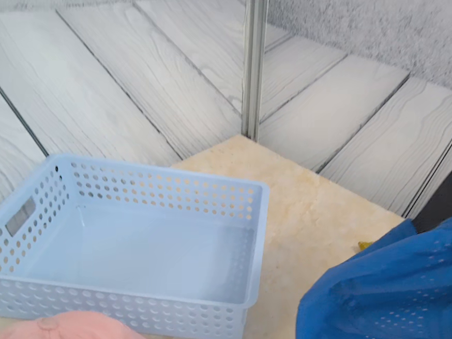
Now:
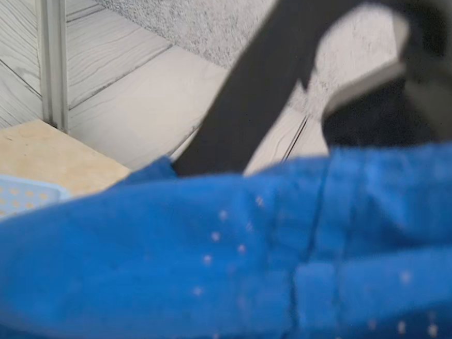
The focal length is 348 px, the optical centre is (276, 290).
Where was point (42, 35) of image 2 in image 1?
[247, 68]
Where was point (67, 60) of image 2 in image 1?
[262, 83]
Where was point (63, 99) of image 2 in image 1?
[256, 115]
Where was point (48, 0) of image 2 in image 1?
[254, 39]
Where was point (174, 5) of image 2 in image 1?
[352, 19]
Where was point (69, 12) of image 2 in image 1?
[267, 44]
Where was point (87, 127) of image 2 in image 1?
[272, 135]
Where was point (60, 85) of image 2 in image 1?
[255, 104]
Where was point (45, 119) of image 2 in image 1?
[243, 133]
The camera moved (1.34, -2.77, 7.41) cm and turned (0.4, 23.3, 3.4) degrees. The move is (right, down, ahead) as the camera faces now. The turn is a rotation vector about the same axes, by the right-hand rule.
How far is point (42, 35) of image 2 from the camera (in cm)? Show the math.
In image 1: (247, 68)
Lens distortion: small, but non-square pixels can throw off triangulation
Depth by eye ≈ 57.8 cm
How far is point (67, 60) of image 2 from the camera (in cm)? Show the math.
In image 1: (262, 83)
Lens distortion: small, but non-square pixels can throw off triangulation
Depth by eye ≈ 60.9 cm
